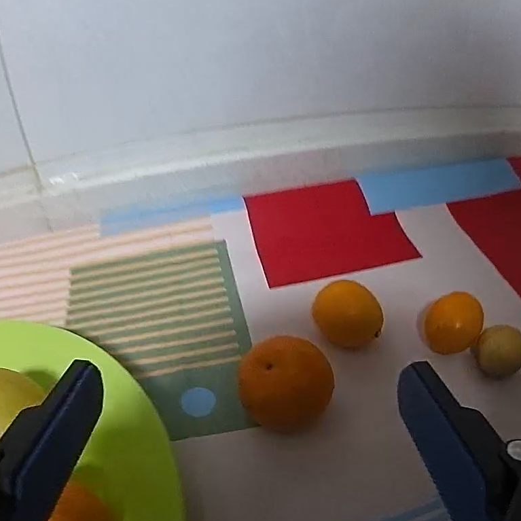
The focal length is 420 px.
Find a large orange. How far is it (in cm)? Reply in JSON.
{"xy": [286, 380], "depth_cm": 16.3}
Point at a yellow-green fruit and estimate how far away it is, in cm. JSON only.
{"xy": [501, 344], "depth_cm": 17.7}
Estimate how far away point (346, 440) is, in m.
0.17
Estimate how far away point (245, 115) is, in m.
0.29
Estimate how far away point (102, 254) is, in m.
0.27
